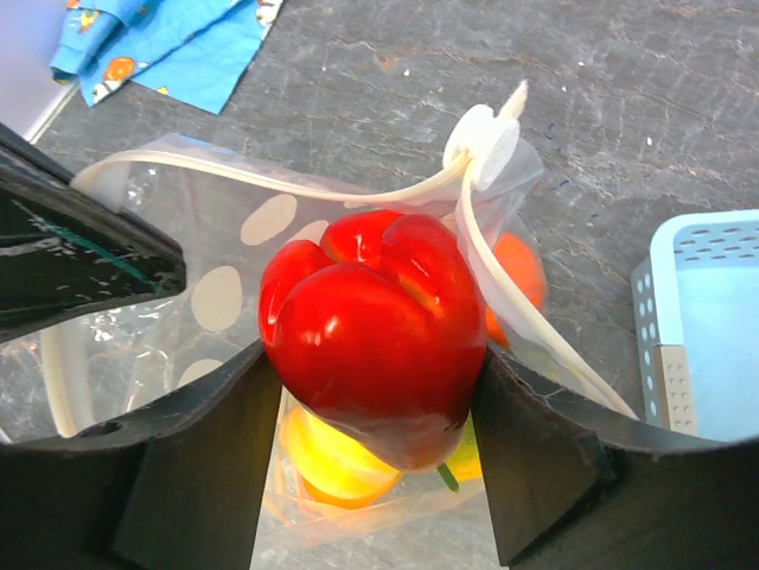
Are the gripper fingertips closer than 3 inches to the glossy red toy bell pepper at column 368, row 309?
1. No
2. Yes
2.
